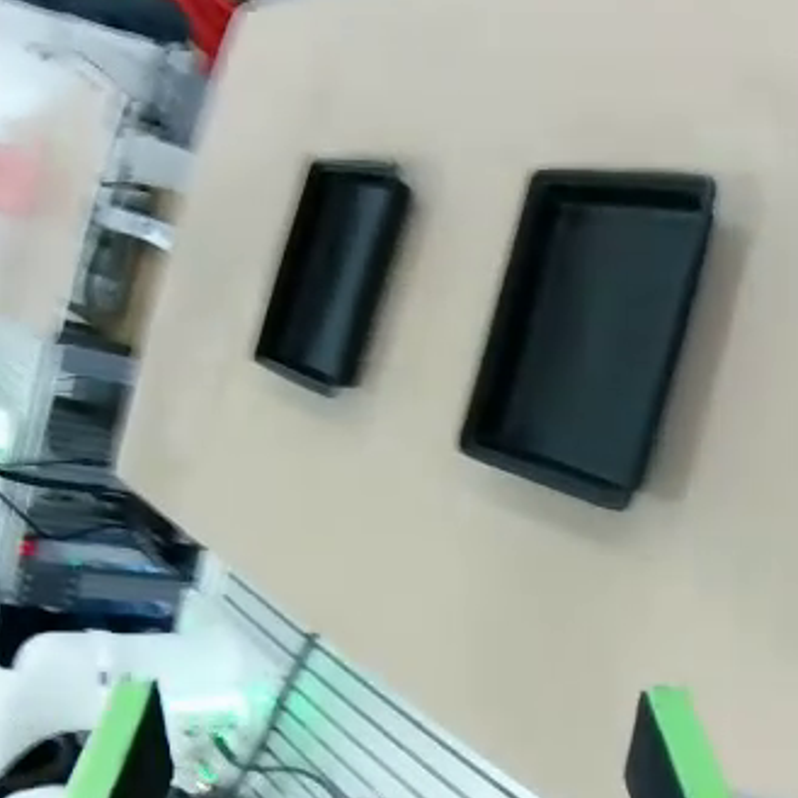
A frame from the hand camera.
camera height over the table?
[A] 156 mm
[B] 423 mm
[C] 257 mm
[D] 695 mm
B
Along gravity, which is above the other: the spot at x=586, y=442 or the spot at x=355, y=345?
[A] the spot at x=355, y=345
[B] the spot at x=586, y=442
A
